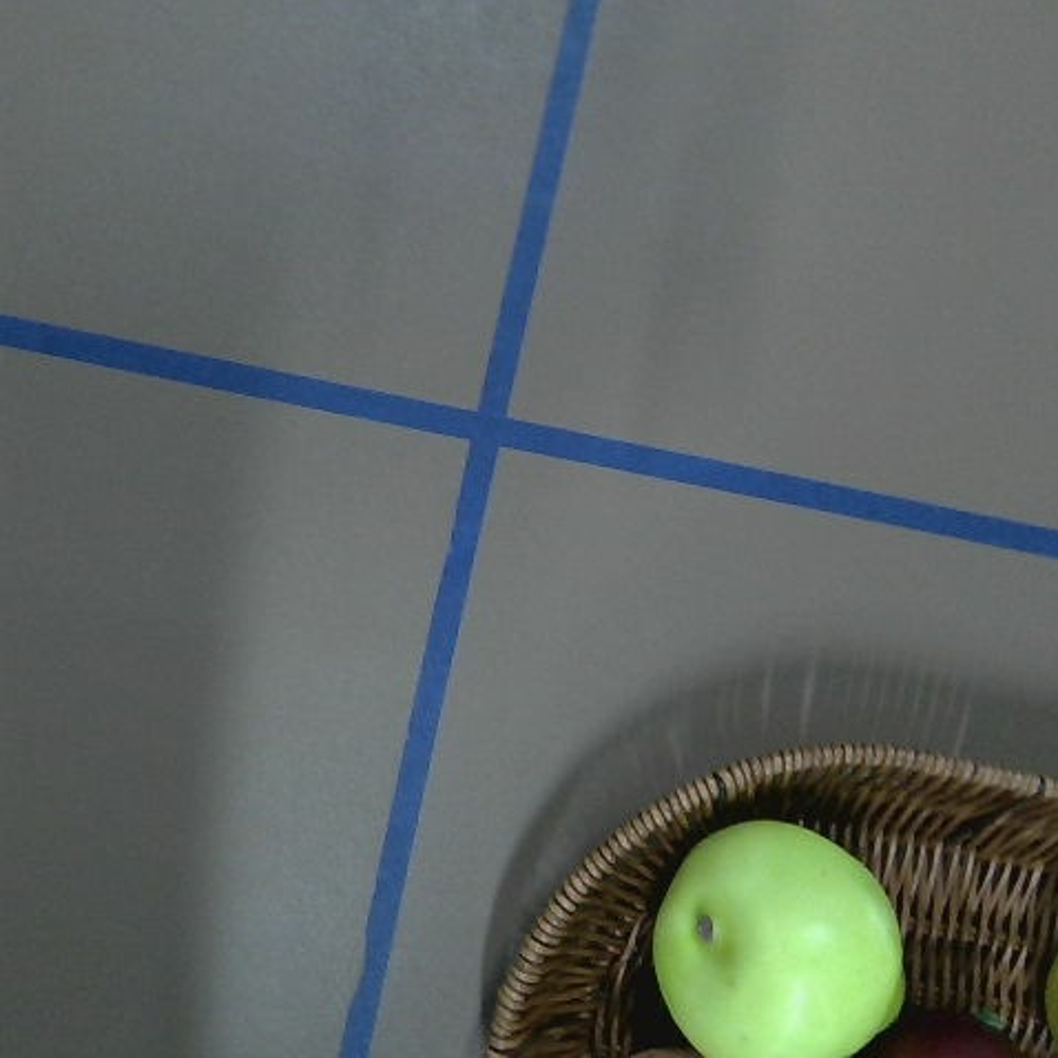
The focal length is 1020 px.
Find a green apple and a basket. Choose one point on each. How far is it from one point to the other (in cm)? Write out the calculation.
Green apple: pixel (775, 941), depth ≈ 29.7 cm
Basket: pixel (988, 857), depth ≈ 35.5 cm
Offset across the image ≈ 9.4 cm
Depth offset = 35.5 − 29.7 = 5.8 cm
Straight-line distance = √(offset across the image² + depth offset²) = √(9.4² + 5.8²) = 11.0 cm
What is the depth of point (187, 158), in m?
0.34
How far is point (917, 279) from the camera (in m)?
0.35
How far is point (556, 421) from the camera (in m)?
0.35
